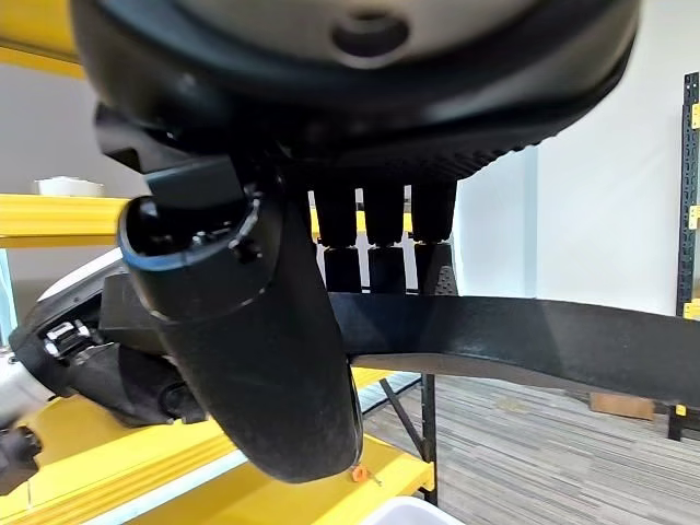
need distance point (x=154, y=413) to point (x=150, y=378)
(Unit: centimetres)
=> Around 2 centimetres, point to point.
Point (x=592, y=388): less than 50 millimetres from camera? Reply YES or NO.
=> NO
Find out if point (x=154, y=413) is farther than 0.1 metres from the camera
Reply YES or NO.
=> YES
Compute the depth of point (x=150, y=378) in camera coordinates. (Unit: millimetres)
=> Estimated at 206 millimetres.
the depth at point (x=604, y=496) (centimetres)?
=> About 108 centimetres.
